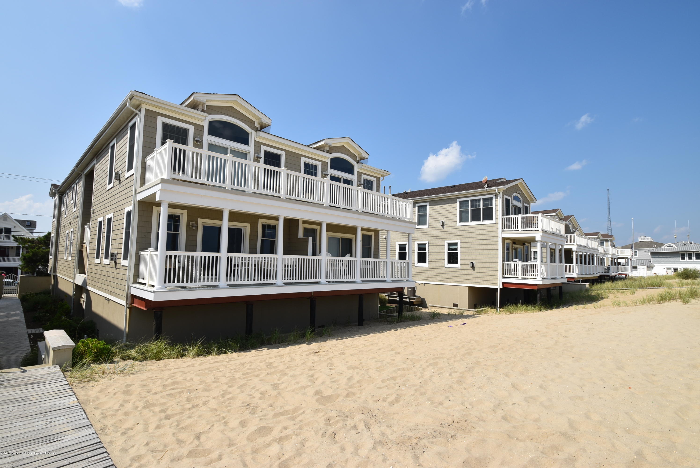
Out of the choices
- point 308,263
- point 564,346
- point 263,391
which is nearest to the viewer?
point 263,391

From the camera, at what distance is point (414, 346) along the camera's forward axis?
9641 millimetres

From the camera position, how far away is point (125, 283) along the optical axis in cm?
1056

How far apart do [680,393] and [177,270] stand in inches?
433

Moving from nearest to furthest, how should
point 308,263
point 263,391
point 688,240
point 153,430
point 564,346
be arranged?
point 153,430 → point 263,391 → point 564,346 → point 308,263 → point 688,240

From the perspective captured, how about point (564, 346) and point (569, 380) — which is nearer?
point (569, 380)

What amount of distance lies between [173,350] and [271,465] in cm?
592

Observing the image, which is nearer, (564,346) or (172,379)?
(172,379)

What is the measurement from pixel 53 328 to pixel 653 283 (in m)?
38.5

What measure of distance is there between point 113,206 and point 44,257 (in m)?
23.0

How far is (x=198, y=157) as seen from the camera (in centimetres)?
1023

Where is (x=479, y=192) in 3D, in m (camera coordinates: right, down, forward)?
(7.75, -2.49, 21.86)

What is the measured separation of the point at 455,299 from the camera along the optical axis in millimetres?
22516

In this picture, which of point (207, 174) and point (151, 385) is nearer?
point (151, 385)

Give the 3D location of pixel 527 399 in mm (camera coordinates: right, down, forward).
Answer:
(2893, 2695, 5934)

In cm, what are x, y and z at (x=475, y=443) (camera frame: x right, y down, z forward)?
(158, 263, 457)

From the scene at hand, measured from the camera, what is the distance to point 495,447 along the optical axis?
14.7 ft

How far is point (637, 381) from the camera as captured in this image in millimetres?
6785

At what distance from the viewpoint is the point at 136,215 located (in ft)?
34.9

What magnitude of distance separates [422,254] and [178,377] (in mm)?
19494

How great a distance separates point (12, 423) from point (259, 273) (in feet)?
21.7

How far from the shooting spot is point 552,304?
22.2m

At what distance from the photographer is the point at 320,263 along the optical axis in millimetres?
12906
